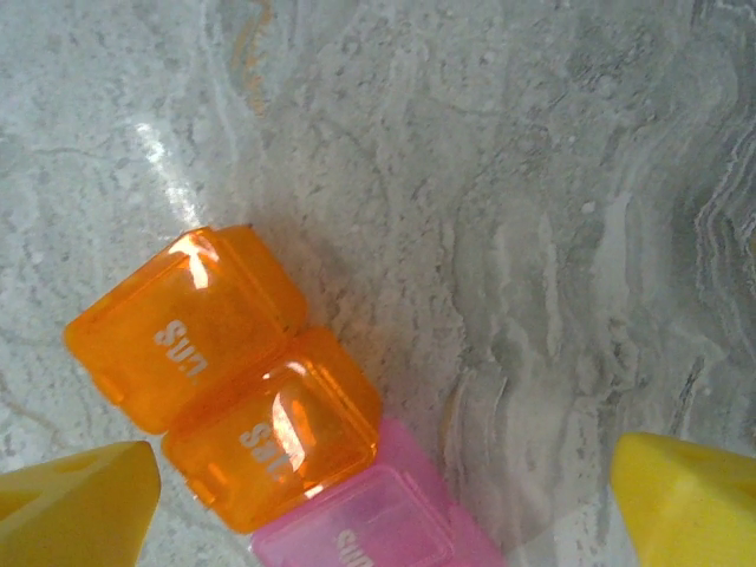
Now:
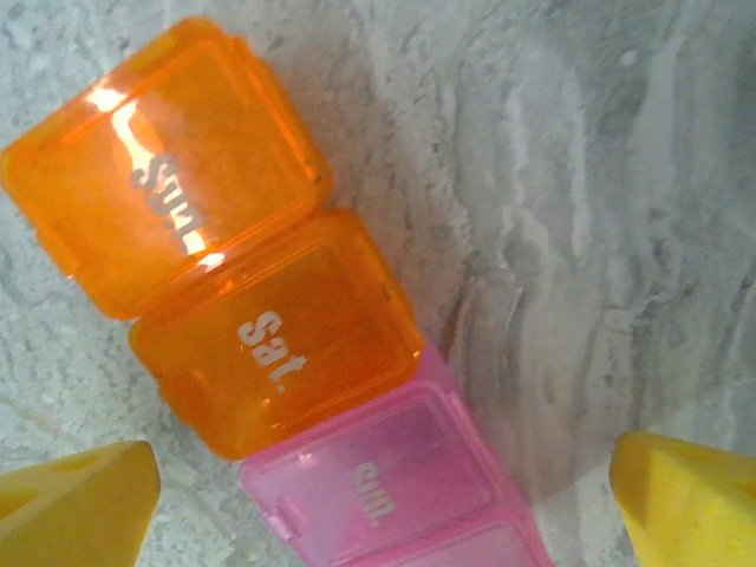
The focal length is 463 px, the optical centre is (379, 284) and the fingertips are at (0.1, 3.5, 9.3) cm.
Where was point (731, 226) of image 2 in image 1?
[676, 333]
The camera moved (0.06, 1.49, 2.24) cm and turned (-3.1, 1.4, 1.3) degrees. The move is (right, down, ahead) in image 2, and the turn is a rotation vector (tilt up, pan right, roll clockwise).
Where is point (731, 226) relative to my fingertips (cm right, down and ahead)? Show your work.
Same point in image 1: (676, 333)
Lens distortion: small
Corrected for the turn = (676, 333) rotated by (3.1, -1.4, -1.3) degrees = (660, 301)
Shift in y = 301 - 226 = 75 px
Pixels from centre = 301 - 284 = 17 px
Depth = (focal length × move down - pixels from centre × move ahead) / shift = (463 × 1.49 - 17 × 2.24) / 75 = (689.87 - 38.08) / 75 = 651.79 / 75 = 8.7 cm
Right of the camera = (x - centre x) × depth / focal length = (731 - 379) × 8.7 / 463 = 6.6 cm
Down from the camera = (y - centre y) × depth / focal length = (226 - 284) × 8.7 / 463 = -1.1 cm
From the fingertips = (right, down, depth) - fingertips = (6.6, -1.1, 8.7) - (0.1, 3.5, 9.3) = (6.5, -4.6, -0.6) cm
If I closed now, would that point be between the fingertips? no
